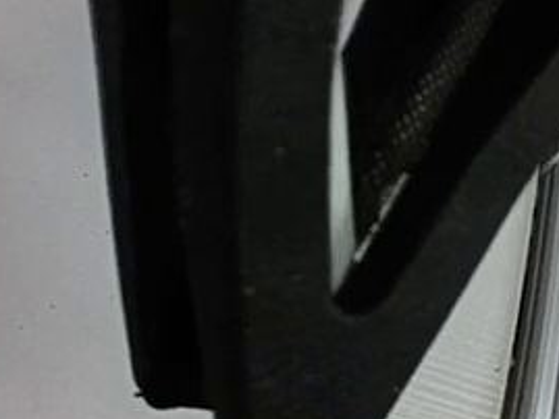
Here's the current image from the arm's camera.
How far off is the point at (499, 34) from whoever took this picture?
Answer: around 6.7 centimeters
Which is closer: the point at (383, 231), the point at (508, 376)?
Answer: the point at (383, 231)
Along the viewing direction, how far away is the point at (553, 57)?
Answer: around 6.2 centimeters
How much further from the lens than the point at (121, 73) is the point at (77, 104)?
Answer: around 26.7 centimeters
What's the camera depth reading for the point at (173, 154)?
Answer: around 6.6 centimeters
